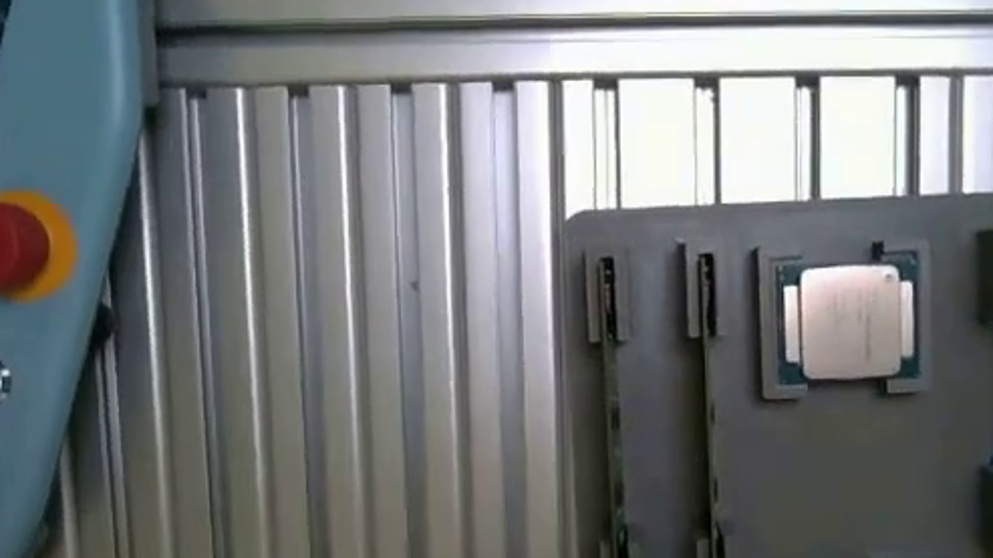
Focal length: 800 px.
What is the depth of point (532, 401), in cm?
31.8
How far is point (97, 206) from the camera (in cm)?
26.8
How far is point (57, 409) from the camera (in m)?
0.28
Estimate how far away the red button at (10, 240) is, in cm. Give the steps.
Actual size: about 2.7 cm
Edge pixels: (10, 204), (10, 289)
Size in pixels = 289 - 204 = 85 px
Depth = focal length * actual size / size in pixels = 800 * 2.7 / 85 = 25.4 cm
